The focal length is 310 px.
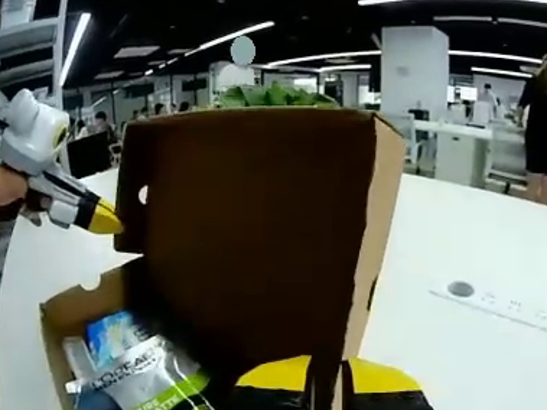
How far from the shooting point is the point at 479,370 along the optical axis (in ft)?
0.76

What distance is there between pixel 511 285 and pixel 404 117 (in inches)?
116.88

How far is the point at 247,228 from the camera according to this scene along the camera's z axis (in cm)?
21.9

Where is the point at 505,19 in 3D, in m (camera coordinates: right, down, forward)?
(3.507, -3.083, 3.128)

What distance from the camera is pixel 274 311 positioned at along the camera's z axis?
7.90 inches

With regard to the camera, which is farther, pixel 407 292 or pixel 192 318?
pixel 407 292

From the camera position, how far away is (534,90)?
169.6cm

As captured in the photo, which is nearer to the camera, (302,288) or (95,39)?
(302,288)

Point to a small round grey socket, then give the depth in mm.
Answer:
(459, 289), 369 mm

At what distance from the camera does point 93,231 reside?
297 millimetres

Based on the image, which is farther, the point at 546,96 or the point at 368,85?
the point at 368,85

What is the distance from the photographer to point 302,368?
0.300 feet

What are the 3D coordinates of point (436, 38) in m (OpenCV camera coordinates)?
(2.817, -3.115, 4.376)

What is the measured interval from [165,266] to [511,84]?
691.6 cm

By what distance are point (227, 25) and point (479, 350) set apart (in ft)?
18.19

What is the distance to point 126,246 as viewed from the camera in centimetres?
33.1

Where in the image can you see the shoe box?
(68,342)

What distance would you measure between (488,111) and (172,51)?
19.582ft

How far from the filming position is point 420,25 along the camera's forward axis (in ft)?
14.26
